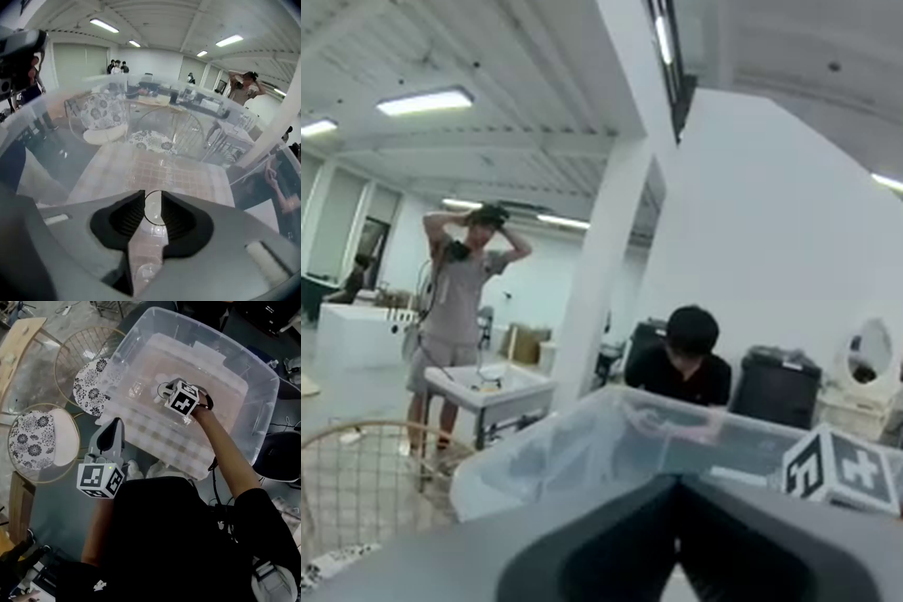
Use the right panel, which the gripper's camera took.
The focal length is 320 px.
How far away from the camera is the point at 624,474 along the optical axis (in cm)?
54.8

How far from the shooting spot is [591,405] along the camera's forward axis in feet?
1.499

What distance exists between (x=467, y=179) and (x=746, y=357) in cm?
494.5

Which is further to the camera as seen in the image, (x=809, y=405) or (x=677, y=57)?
(x=677, y=57)

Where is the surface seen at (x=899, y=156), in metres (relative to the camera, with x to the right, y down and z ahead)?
(5.873, -3.154, 4.400)

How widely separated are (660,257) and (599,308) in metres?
1.059

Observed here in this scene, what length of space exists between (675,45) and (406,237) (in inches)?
204.05

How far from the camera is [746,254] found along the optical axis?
106.22 inches

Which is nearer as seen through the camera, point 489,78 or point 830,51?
point 489,78

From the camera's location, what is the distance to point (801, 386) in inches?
71.50

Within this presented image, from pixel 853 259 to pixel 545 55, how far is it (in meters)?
3.113

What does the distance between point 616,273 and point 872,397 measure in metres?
2.565

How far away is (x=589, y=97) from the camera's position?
2.348 meters

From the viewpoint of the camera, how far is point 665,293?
2882 mm

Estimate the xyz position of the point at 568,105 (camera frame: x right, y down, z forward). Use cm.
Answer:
(-33.1, -163.8, 249.8)

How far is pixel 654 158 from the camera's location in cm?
248.4

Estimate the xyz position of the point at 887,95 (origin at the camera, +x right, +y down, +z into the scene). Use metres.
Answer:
(4.685, -3.753, 3.559)

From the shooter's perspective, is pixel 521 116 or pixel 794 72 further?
pixel 794 72

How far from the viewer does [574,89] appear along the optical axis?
2.246 m

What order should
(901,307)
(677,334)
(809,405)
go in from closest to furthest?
(677,334), (809,405), (901,307)

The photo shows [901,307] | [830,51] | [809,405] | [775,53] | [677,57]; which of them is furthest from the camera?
[775,53]

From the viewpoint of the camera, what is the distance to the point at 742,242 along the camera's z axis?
2.724 m

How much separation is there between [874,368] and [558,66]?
3.673 m
